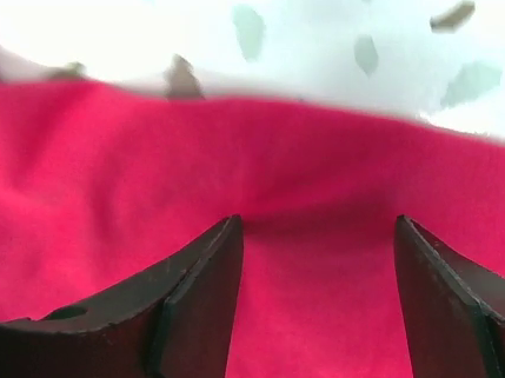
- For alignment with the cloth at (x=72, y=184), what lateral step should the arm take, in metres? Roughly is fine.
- 0.08 metres to the left
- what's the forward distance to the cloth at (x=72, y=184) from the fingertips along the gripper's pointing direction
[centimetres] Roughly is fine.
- 1 centimetre
